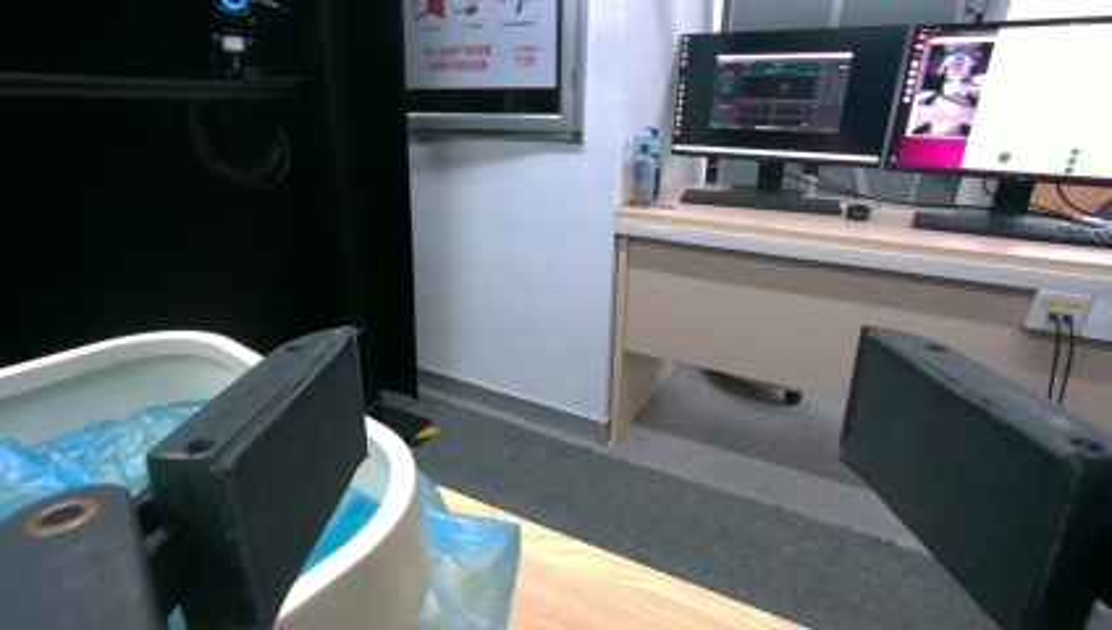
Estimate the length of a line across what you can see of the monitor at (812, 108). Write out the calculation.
True size ≈ 58.3 cm
Edges: (675, 108), (890, 108)
Size in pixels = 890 − 675 = 215 px
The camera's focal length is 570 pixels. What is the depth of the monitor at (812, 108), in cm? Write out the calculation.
Distance from the camera = focal length × true size ÷ size in pixels = 570 × 58.3 ÷ 215 = 154.6 cm
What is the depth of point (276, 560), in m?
0.070
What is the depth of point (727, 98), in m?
1.680
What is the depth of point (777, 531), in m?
1.424
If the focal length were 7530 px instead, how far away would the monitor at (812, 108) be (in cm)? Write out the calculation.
Distance from the camera = focal length × true size ÷ size in pixels = 7530 × 58.3 ÷ 215 = 2041.9 cm
